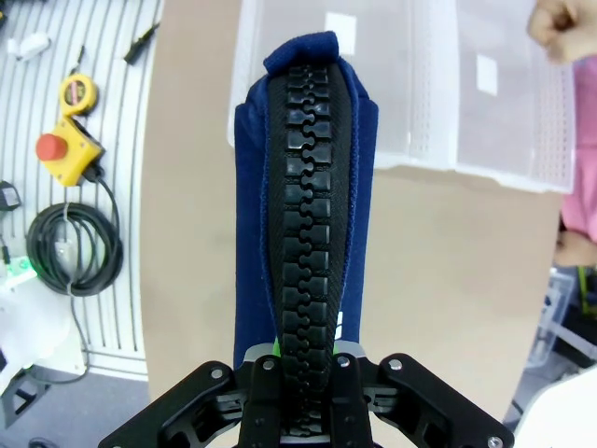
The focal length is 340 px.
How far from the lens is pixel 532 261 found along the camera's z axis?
0.432 m

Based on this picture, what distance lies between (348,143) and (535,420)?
785 millimetres

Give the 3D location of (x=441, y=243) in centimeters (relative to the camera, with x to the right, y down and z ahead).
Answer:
(18.1, 1.6, 40.2)

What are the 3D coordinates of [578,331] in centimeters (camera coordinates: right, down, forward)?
(158.2, 57.0, 137.6)

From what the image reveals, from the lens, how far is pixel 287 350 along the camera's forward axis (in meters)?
0.094

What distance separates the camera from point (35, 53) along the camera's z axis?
38.7cm

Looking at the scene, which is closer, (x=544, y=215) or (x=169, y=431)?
(x=169, y=431)

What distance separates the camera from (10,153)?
0.415 m

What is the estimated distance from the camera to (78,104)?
393mm

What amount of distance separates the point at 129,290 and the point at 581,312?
2280 millimetres

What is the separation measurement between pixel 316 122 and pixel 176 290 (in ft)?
1.075

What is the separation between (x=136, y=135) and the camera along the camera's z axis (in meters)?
0.452

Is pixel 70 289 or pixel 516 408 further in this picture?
pixel 516 408

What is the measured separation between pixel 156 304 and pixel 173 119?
8.27 inches

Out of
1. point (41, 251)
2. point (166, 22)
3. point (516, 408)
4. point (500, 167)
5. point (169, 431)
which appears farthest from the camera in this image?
point (516, 408)

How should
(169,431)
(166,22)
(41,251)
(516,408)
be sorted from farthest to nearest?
1. (516,408)
2. (41,251)
3. (166,22)
4. (169,431)

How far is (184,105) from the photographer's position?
0.334 meters

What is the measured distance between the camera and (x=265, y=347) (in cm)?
12.5

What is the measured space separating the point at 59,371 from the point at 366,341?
1478mm

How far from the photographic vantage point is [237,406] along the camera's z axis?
100mm

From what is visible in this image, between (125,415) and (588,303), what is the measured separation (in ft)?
8.496

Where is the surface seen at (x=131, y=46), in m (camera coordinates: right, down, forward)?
(-0.260, -0.286, 0.427)
